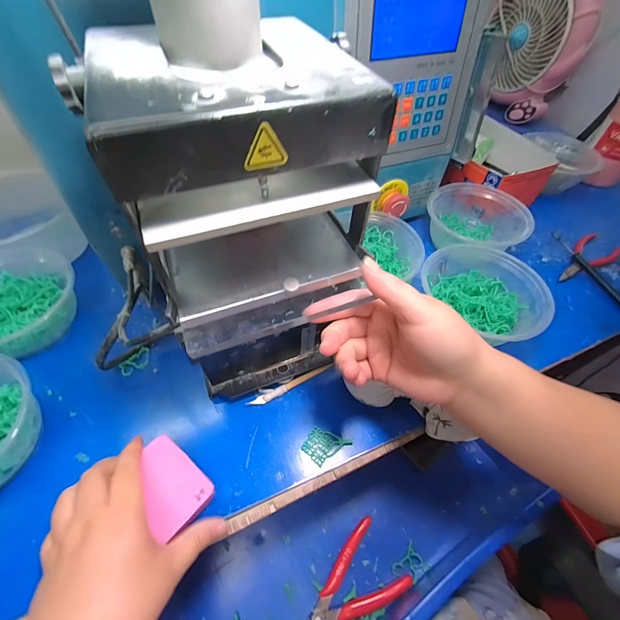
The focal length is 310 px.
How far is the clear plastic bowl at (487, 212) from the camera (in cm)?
45.6
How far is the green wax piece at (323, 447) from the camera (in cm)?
30.2
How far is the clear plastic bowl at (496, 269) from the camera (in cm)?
37.2
